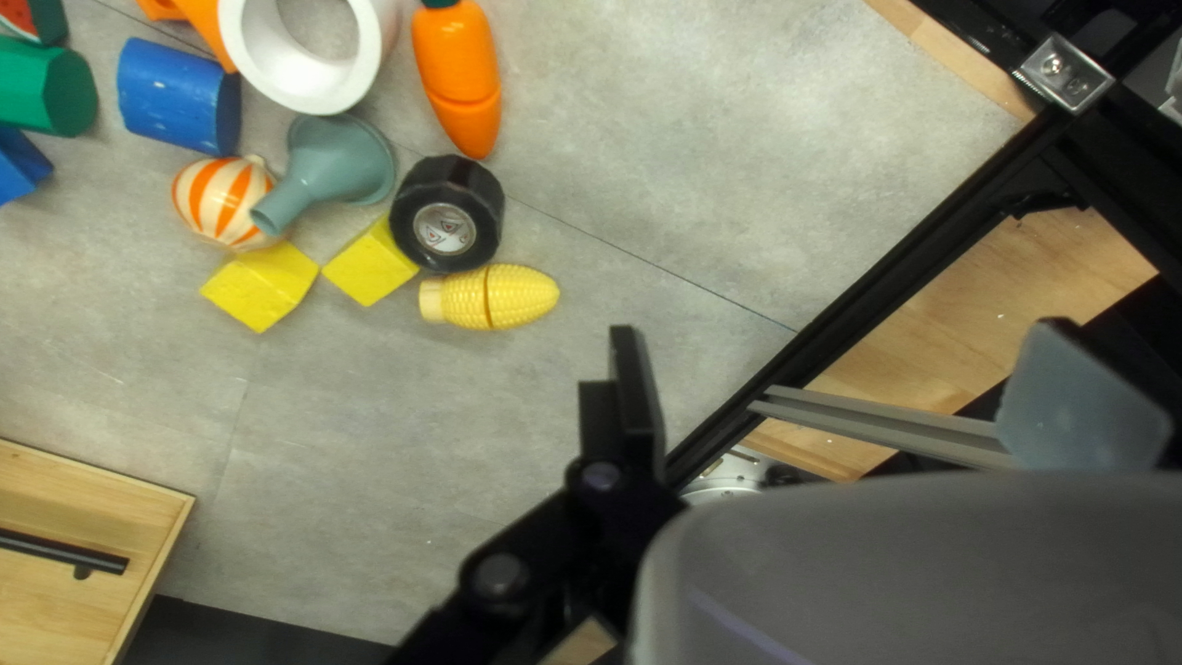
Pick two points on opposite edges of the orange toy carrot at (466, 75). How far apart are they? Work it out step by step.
Real size ~ 3.3 cm
Opposite edges: (423, 85), (497, 69)
Size in pixels = sqrt((497 - 423)**2 + (85 - 69)**2) = 76 px
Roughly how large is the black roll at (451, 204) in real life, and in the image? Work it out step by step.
Real size ~ 6.2 cm
Opposite edges: (430, 269), (467, 159)
Size in pixels = sqrt((467 - 430)**2 + (269 - 159)**2) = 116 px
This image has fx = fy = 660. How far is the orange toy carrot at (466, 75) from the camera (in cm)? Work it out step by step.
Depth = focal length * real size / size in pixels = 660 * 3.3 / 76 = 28.7 cm
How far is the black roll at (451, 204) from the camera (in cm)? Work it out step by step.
Depth = focal length * real size / size in pixels = 660 * 6.2 / 116 = 35.3 cm
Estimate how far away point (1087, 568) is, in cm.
7.0
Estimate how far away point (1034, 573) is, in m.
0.070
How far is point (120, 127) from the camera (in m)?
0.341
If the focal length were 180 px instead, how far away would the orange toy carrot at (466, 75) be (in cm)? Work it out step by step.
Depth = focal length * real size / size in pixels = 180 * 3.3 / 76 = 7.8 cm
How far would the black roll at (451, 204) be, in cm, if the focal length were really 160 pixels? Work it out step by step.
Depth = focal length * real size / size in pixels = 160 * 6.2 / 116 = 8.6 cm
